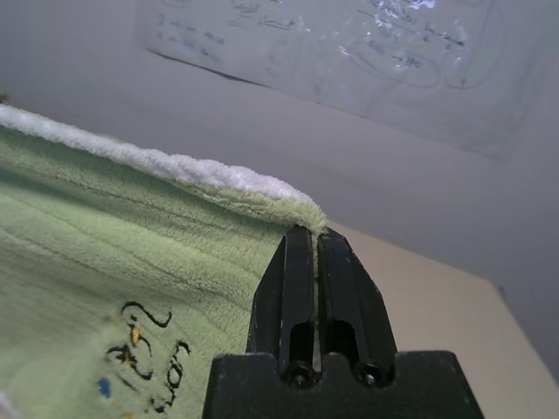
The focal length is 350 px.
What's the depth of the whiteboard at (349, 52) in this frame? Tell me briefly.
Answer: Depth: 42.3 inches.
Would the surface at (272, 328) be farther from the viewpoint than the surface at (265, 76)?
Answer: Nope.
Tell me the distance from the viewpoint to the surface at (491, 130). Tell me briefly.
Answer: Approximately 40.9 inches.
